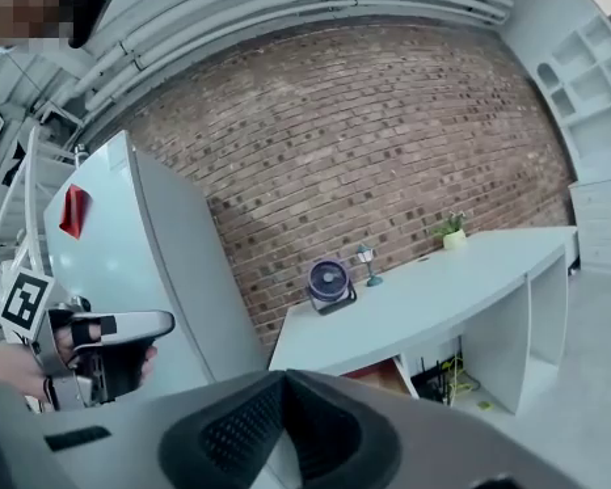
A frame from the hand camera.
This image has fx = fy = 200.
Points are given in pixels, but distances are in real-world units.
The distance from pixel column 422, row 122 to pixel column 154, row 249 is 145.0 cm.
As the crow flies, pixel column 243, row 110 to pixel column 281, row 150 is 35.6 cm.
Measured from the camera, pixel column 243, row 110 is 103.1 cm away.
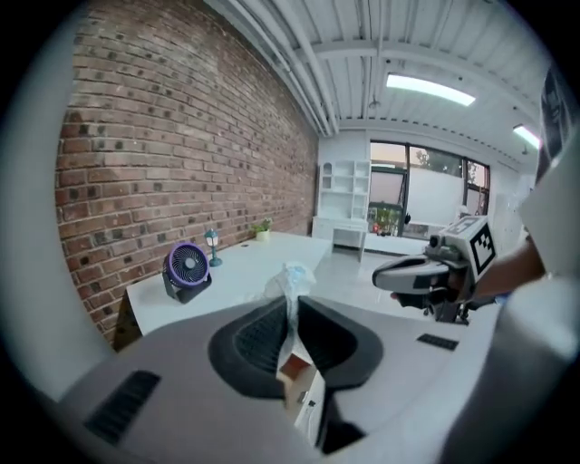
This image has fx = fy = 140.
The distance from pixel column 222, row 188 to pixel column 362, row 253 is 256.5 cm.
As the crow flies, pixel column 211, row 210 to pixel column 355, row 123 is 321.3 cm.
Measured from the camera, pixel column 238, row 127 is 79.3 cm away.
